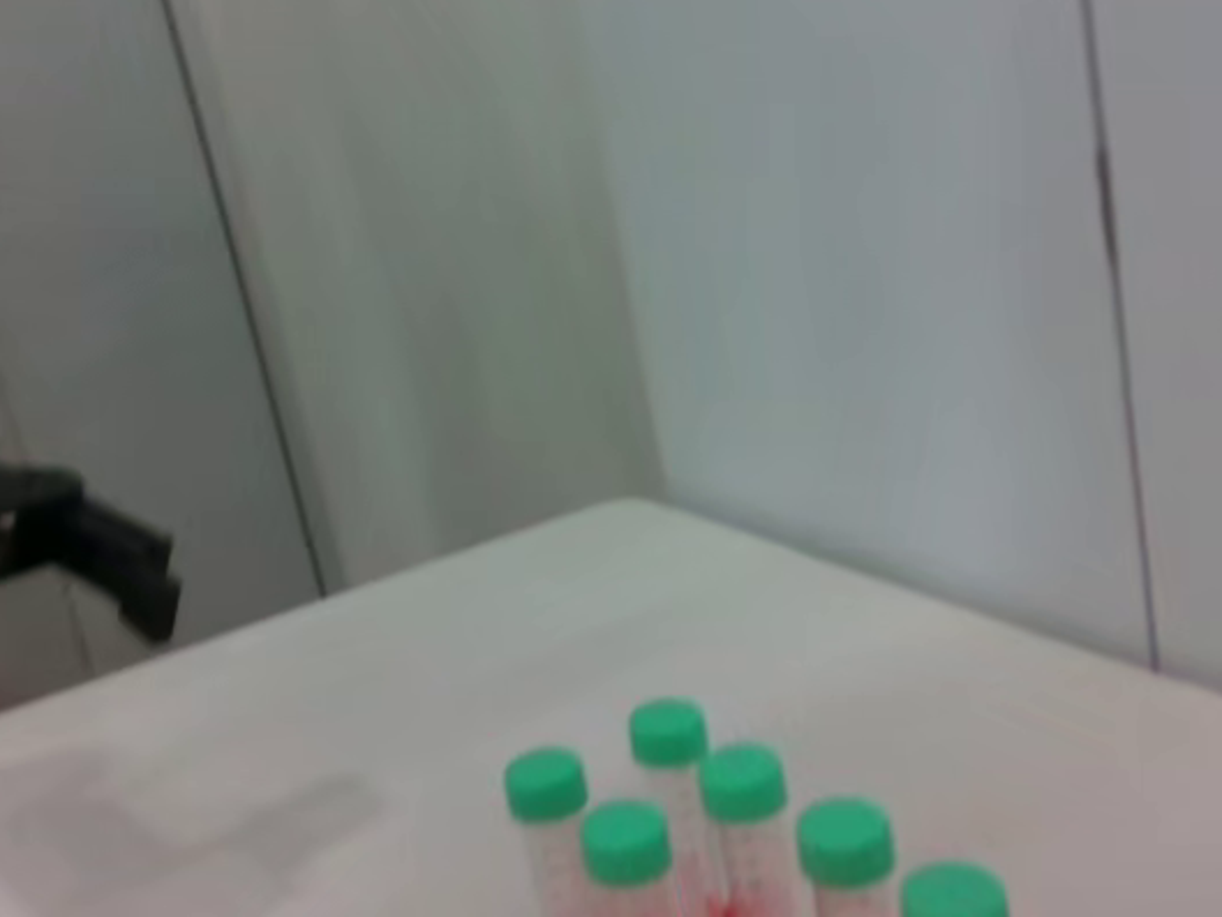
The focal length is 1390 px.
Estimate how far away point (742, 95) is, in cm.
71.9
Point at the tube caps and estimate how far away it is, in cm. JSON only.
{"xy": [708, 800], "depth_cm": 38.6}
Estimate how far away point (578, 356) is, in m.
1.184
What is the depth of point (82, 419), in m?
1.763
